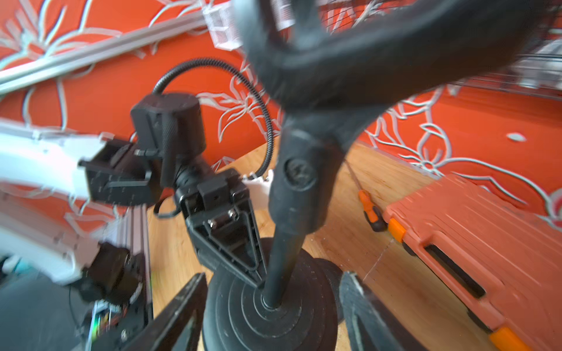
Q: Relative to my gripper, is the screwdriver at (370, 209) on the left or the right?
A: Right.
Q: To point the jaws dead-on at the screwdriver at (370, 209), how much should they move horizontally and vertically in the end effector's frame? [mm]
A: Right 215 millimeters, down 187 millimeters.
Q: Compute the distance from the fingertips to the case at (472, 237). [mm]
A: 420 millimeters.
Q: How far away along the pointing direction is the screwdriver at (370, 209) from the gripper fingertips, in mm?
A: 306 millimeters.
